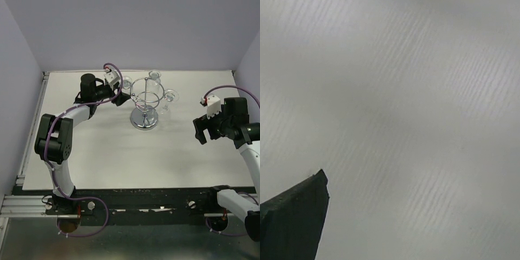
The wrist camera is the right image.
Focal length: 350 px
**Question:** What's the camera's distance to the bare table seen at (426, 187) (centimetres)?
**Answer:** About 34.2 centimetres.

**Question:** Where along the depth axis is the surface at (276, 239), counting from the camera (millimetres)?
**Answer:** About 108 millimetres.

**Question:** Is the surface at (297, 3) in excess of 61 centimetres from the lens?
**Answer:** No.

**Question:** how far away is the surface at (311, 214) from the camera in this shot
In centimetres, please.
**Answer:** About 13.4 centimetres.

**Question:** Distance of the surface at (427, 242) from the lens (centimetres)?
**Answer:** About 34.9 centimetres.

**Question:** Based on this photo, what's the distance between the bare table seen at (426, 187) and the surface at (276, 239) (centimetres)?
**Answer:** About 24.5 centimetres.

